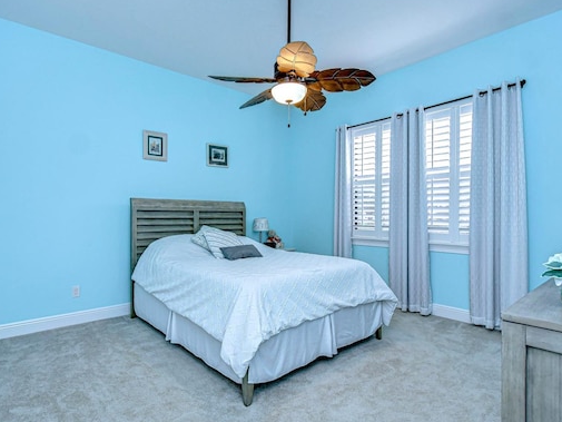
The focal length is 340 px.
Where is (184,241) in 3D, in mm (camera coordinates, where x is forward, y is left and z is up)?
(3475, 1012, -310)

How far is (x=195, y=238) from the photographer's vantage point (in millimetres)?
3526

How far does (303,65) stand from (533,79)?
2.32 metres

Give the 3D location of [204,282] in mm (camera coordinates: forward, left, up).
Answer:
(2399, 552, -506)

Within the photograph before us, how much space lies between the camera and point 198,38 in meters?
3.22

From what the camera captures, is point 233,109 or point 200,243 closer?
point 200,243

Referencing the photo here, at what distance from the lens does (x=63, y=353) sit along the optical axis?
2601 millimetres

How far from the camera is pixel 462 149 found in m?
3.57

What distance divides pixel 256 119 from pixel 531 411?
435 cm

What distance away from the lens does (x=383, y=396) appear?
83.6 inches

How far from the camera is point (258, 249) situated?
3650 mm

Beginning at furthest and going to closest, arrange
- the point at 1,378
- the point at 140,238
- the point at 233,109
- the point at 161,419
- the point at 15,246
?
the point at 233,109 > the point at 140,238 > the point at 15,246 > the point at 1,378 > the point at 161,419

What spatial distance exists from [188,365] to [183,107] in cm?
291

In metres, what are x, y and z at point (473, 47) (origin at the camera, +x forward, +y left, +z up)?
(3.45, -1.89, 1.62)

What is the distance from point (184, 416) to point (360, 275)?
1628mm

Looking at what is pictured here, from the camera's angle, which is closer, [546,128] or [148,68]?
[546,128]

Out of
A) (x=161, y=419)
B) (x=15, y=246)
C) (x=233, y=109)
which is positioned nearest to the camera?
(x=161, y=419)

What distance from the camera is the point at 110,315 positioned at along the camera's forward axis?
3.47 meters

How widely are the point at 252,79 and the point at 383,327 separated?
2552mm

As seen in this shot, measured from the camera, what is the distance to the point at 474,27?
3.17m

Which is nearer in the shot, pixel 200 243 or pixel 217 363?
pixel 217 363

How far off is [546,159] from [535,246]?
2.49 feet

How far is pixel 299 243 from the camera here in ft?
16.9
